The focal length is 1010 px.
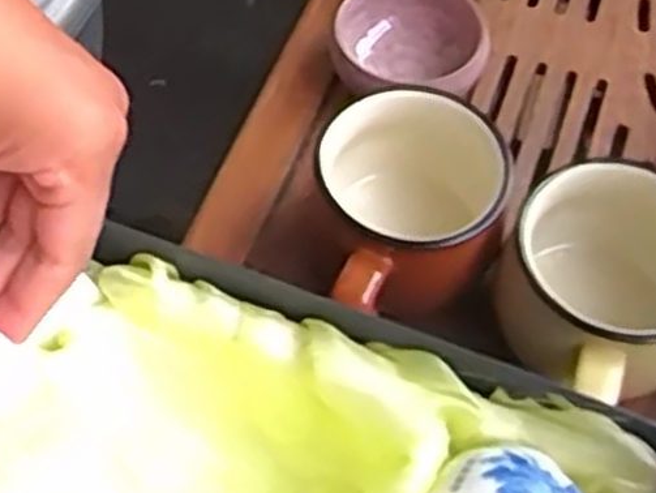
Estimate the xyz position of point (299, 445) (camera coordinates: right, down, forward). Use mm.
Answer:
(-10, 68, 354)

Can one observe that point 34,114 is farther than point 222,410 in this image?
No

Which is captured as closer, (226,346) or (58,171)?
(58,171)

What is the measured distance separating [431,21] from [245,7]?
0.317 feet

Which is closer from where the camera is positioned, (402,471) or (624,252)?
(402,471)

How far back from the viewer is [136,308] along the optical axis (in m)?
0.326

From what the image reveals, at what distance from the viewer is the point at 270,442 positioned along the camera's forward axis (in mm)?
358

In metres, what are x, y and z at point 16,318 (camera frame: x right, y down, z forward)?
(-0.095, 0.022, 0.305)

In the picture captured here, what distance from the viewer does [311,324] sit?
1.060 ft

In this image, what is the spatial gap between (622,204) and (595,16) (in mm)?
135

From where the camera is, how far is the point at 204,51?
0.487m

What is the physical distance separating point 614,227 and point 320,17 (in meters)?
0.171

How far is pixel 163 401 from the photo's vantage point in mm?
358

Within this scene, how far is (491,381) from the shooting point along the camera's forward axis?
1.018ft

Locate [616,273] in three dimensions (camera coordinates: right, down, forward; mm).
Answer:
(112, 10, 412)

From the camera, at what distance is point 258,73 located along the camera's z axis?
1.546 feet

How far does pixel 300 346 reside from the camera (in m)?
0.322

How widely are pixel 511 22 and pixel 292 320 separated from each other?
0.222m

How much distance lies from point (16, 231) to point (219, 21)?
0.221 metres

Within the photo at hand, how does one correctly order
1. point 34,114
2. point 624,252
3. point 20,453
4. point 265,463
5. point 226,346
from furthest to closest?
1. point 624,252
2. point 265,463
3. point 226,346
4. point 20,453
5. point 34,114

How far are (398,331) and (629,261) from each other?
13.2cm

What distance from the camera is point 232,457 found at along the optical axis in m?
0.364

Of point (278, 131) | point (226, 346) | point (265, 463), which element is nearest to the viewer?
point (226, 346)
